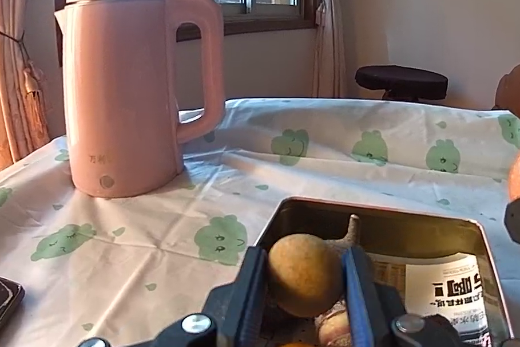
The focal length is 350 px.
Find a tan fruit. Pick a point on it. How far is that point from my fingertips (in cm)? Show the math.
Where the fingertips would meet: at (302, 260), depth ≈ 13.1 cm
Tan fruit: at (305, 267), depth ≈ 10.4 cm
Forward = object depth - fingertip depth = 10.4 - 13.1 = -2.7 cm
Right of the fingertips ≈ 0.1 cm
Down from the fingertips ≈ -0.5 cm
Total distance = sqrt(forward^2 + right^2 + down^2) = sqrt((-2.7)^2 + 0.1^2 + (-0.5)^2) = 2.7 cm
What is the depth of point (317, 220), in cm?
26.1
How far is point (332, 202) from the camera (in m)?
0.253
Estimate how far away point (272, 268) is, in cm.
10.7
